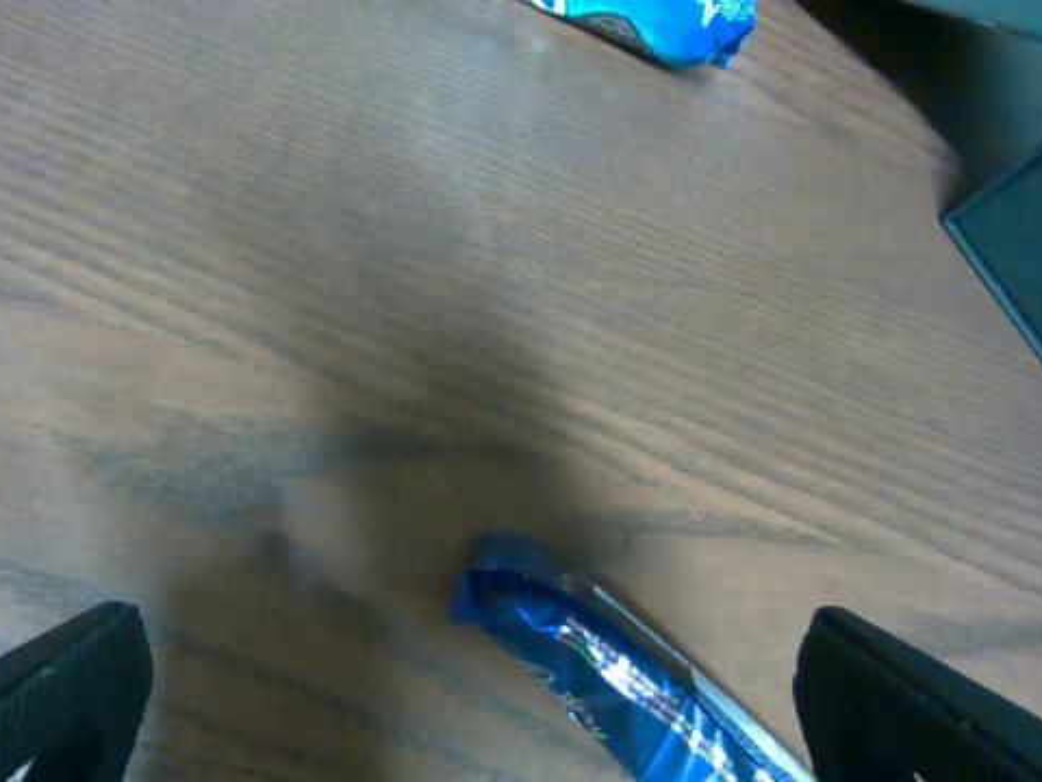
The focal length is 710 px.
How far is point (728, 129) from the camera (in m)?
0.289
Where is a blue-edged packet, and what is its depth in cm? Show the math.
Pixel: (632, 694)
Edges: (586, 729), (661, 642)
Size in pixels = √((661 - 586)² + (729 - 642)²) = 115 px
True size ≈ 3.0 cm
Depth = focal length · true size / size in pixels = 710 · 3.0 / 115 = 18.5 cm
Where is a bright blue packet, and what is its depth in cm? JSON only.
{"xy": [682, 31], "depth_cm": 27.2}
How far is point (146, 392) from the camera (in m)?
0.194
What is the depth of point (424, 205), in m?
0.238
